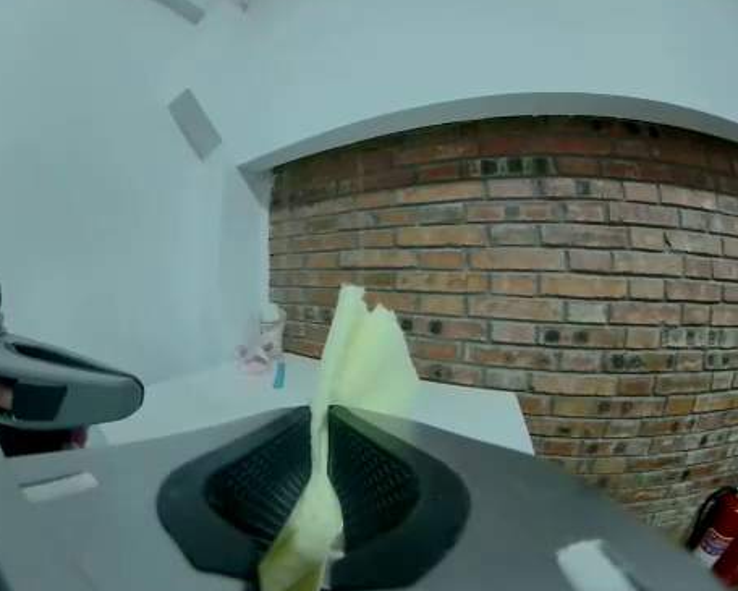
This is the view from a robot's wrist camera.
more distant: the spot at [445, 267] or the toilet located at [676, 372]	No toilet visible.
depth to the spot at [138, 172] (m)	0.47
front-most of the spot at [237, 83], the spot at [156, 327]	spot at [156, 327]
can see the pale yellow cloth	Yes.
